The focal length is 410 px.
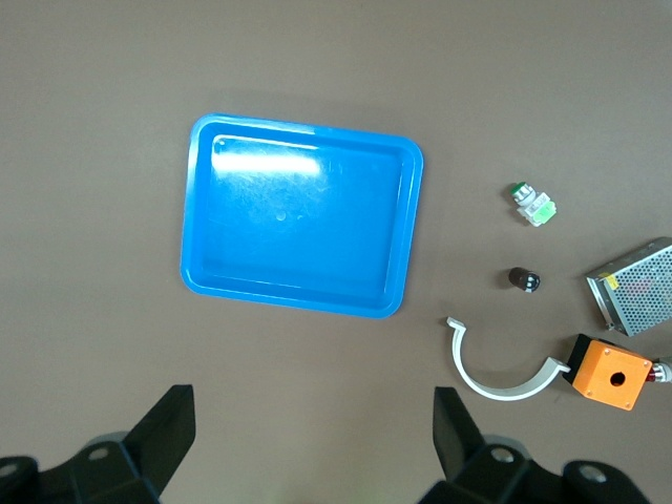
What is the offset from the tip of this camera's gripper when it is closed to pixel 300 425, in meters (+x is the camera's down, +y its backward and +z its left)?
(0.214, -0.497, 0.052)

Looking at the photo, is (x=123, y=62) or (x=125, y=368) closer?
(x=123, y=62)

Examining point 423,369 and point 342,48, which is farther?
point 423,369

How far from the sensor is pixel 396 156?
592mm

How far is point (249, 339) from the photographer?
0.643 metres

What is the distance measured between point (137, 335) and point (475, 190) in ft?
1.876

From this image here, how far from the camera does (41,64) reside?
59.1 cm

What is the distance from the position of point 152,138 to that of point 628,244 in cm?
72.7

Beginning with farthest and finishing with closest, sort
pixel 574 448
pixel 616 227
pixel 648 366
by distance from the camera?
pixel 574 448 > pixel 616 227 > pixel 648 366

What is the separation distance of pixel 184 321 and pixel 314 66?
0.434 meters

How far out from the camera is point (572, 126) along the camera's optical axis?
581mm

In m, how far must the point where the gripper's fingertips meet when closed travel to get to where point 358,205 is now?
0.466

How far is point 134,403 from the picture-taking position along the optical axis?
66.5cm

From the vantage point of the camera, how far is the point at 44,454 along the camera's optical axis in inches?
26.93

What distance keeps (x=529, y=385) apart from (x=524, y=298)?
0.137m

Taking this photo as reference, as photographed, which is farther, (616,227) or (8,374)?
(8,374)

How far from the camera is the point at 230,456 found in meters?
0.673

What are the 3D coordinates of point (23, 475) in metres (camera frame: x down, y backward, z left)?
(0.052, -0.096, 0.075)

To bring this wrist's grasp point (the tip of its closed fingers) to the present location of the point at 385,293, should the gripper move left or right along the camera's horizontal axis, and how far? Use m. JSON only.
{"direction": "right", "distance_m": 0.080}

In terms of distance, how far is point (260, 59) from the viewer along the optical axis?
0.581 metres

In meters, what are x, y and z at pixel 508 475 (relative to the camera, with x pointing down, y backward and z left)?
(0.053, -0.097, -0.041)

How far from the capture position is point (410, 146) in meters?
0.566

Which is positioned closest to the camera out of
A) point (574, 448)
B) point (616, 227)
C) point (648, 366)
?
point (648, 366)

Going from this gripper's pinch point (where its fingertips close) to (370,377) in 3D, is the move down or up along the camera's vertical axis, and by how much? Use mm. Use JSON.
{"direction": "down", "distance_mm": 130}

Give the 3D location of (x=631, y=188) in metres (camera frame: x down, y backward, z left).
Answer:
(-0.100, -0.591, -0.428)

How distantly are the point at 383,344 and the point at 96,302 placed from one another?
46.1 cm

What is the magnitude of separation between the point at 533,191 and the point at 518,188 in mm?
22
